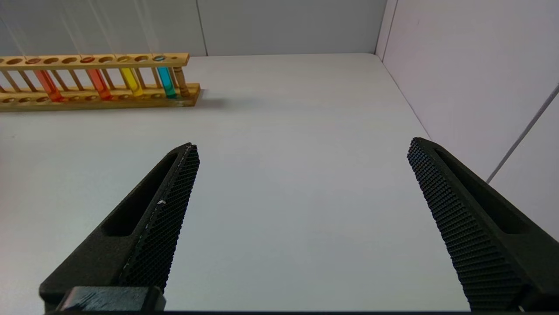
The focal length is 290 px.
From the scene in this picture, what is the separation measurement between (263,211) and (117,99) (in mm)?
373

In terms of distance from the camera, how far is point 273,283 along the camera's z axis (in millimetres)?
247

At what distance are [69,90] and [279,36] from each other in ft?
1.508

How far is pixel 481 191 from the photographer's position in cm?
9.1

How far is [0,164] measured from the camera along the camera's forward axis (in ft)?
1.192

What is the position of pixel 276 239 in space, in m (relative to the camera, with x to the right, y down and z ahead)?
(-0.006, 0.080, 0.291)

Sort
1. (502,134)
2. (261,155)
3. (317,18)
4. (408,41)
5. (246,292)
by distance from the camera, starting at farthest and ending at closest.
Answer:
1. (317,18)
2. (408,41)
3. (261,155)
4. (502,134)
5. (246,292)

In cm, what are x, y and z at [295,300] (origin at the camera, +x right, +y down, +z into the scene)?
(1.1, 11.5, 23.5)

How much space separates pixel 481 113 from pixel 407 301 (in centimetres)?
24.9

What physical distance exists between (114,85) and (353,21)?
55.2 centimetres

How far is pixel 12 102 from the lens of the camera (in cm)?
48.7

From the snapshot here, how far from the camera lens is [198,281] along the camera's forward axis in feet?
0.785

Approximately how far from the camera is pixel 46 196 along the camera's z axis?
31.6 centimetres

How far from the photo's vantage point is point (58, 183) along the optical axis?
33.7cm

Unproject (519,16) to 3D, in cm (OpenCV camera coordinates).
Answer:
(25.4, -15.4, 30.1)

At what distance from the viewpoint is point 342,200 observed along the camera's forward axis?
0.345 metres

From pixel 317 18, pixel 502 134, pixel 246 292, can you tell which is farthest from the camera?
pixel 317 18

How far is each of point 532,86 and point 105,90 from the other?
2.029 ft

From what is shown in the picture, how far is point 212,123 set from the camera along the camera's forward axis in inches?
18.84

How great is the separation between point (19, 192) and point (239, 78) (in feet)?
1.402

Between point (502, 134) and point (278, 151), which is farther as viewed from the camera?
point (278, 151)

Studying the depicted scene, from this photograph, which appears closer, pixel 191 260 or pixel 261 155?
pixel 191 260

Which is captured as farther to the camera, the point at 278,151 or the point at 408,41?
the point at 408,41
